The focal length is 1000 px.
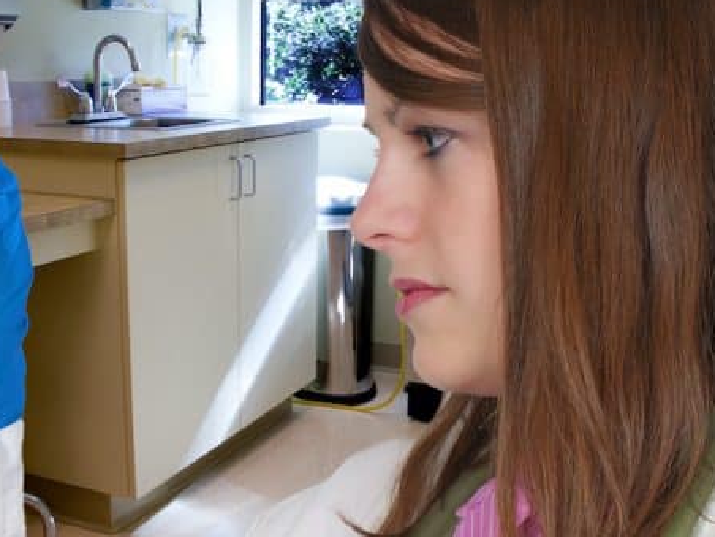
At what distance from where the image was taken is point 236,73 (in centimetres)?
397

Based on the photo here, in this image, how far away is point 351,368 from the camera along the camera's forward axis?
11.7 ft

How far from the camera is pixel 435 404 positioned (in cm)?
331

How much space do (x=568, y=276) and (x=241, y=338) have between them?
2.34 meters

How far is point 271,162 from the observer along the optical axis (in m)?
2.99

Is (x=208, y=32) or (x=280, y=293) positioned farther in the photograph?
(x=208, y=32)

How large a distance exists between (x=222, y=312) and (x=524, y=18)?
2244 millimetres

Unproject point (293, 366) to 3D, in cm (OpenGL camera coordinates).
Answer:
(-21, -32, -326)

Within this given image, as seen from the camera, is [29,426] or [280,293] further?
[280,293]

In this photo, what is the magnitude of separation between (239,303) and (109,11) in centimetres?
107

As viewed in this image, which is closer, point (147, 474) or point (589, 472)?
point (589, 472)

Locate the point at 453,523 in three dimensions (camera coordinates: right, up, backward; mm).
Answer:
(84, -224, -895)

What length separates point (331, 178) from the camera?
12.1 feet

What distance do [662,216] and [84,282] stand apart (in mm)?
1958

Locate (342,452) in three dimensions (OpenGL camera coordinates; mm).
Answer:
(-47, -561, -3092)

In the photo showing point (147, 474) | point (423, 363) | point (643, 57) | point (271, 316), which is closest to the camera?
point (643, 57)

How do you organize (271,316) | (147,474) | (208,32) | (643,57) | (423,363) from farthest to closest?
(208,32) → (271,316) → (147,474) → (423,363) → (643,57)

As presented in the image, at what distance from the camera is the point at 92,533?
8.23ft

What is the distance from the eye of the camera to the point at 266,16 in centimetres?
398

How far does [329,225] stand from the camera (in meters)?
3.45

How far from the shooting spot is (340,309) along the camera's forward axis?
3522mm

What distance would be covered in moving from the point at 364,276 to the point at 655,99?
3.00m

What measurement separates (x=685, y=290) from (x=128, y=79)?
2.81 meters
